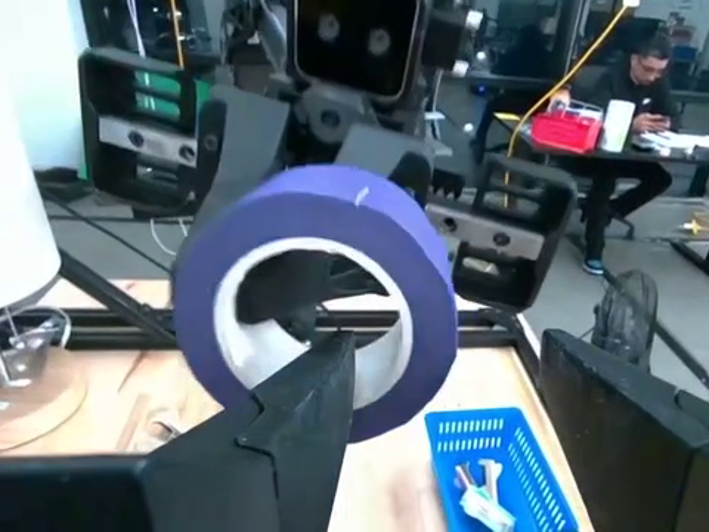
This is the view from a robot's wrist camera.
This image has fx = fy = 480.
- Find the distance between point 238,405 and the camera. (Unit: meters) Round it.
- Point 238,405 sits about 0.07 meters away.
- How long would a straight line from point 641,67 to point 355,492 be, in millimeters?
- 2808 millimeters or so.
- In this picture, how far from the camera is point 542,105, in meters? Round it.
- Close to 2.51 meters.
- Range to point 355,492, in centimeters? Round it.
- Roughly 50 centimeters from the viewpoint.
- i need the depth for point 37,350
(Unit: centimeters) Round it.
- It's roughly 61 centimeters from the lens.
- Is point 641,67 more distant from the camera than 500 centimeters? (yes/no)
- No
